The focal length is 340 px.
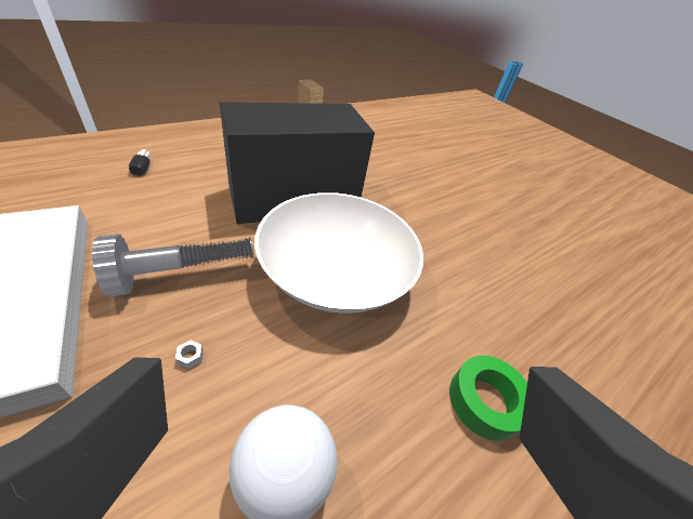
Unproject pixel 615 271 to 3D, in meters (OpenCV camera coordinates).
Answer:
(0.311, 0.014, 0.390)

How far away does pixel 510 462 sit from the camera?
0.226 meters

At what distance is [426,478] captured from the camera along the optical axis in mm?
212

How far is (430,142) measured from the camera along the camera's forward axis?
56.8 centimetres

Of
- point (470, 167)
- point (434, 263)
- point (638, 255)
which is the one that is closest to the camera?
point (434, 263)

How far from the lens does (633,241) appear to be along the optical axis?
44.1 cm

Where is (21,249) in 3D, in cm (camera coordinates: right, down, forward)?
(-25.5, -0.8, 26.4)

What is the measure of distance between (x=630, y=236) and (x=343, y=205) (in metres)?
0.395

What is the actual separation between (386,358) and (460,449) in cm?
7.8

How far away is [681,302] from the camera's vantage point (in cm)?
36.9

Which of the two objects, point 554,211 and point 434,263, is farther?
point 554,211

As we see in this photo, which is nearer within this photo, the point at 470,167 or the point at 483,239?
the point at 483,239

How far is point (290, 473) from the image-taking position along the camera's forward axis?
157mm

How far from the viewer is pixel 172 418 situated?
215mm

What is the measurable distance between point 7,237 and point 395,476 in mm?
344

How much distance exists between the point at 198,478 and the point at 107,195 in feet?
0.994

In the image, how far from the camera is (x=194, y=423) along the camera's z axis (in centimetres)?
21.5
